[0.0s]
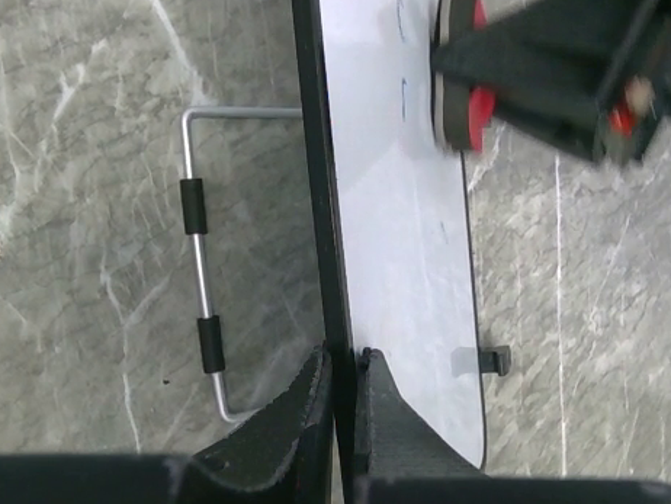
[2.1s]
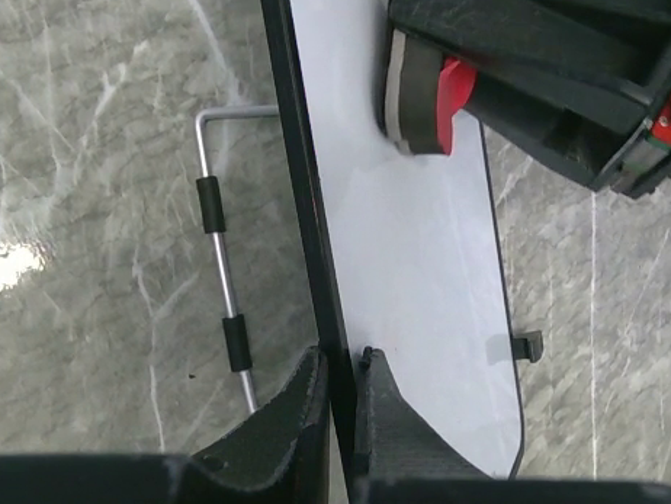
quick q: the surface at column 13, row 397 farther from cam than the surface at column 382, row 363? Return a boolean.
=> true
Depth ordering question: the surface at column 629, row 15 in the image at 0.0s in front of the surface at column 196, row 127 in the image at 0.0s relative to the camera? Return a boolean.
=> true
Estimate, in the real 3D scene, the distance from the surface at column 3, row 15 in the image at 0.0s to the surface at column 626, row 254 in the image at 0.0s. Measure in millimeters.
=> Roughly 421 mm in a straight line.
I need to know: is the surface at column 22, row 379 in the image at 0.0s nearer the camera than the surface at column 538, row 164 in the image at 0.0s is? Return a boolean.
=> true
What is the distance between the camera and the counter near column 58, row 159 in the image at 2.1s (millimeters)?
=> It's 253 mm away.
